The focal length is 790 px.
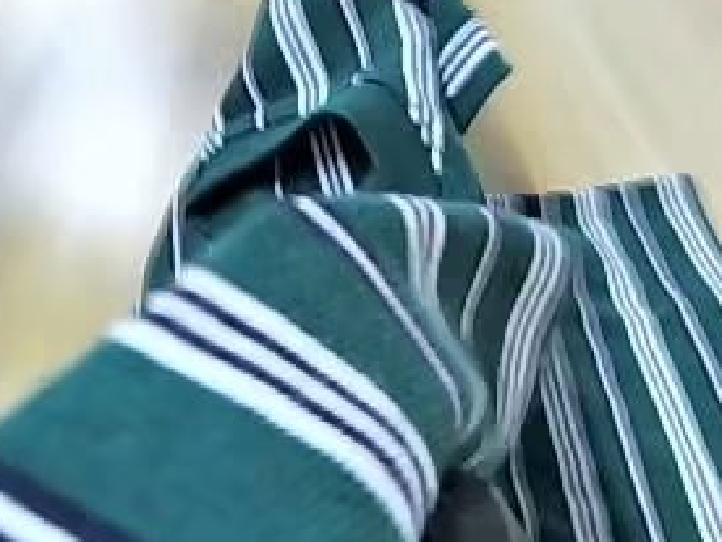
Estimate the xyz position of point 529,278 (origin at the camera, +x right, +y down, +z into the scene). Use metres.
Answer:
(0.027, 0.001, 0.128)

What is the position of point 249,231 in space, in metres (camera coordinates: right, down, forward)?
(-0.010, -0.003, 0.073)

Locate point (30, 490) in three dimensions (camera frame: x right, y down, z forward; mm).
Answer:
(-25, 17, 61)

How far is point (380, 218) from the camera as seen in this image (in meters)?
0.081

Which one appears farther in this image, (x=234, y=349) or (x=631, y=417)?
(x=631, y=417)

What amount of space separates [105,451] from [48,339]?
239 mm

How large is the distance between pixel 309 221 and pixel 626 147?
0.307 meters

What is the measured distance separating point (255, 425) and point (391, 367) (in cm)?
1.4

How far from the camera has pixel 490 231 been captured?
11.3 cm

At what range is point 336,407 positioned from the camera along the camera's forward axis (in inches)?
2.53

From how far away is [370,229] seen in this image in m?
0.078

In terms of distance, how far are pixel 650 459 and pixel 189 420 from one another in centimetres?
18.9

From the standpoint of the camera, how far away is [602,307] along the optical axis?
0.884ft

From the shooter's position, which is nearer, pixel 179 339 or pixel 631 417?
pixel 179 339

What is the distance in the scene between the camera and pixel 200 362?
6.4 cm

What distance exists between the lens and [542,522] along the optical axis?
0.674 feet

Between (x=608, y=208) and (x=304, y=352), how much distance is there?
0.273m

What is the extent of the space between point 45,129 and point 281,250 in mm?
352

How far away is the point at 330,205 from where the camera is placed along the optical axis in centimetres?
7.7

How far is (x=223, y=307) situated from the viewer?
67mm
